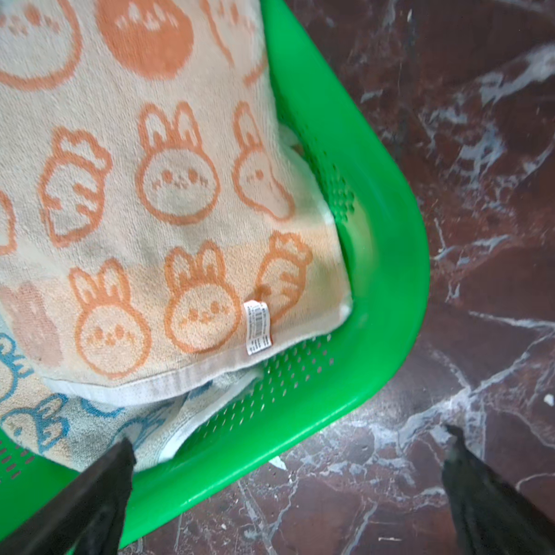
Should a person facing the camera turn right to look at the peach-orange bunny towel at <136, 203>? Yes
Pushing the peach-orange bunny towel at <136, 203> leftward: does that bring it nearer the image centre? No
